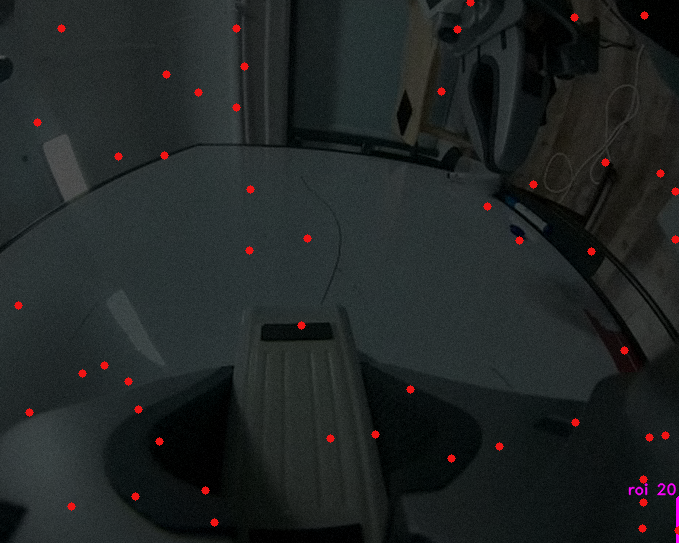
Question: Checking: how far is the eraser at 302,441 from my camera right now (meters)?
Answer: It's 0.065 m away.

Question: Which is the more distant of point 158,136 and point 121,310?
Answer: Point 158,136 is further away.

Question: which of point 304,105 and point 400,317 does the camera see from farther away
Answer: The more distant is point 304,105.

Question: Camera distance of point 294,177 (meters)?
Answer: It's about 0.369 m away.

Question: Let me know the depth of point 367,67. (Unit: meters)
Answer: Roughly 1.751 m.

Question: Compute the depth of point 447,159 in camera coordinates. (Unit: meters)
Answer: Point 447,159 sits about 1.418 m away.

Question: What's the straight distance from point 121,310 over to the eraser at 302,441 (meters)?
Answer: Best guess: 0.148 m.

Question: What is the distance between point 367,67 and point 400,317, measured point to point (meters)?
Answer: Around 2.624 m, point to point.

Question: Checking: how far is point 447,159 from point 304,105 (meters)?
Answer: Somewhere around 1.626 m.

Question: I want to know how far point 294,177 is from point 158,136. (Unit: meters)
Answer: Looks like 2.611 m.

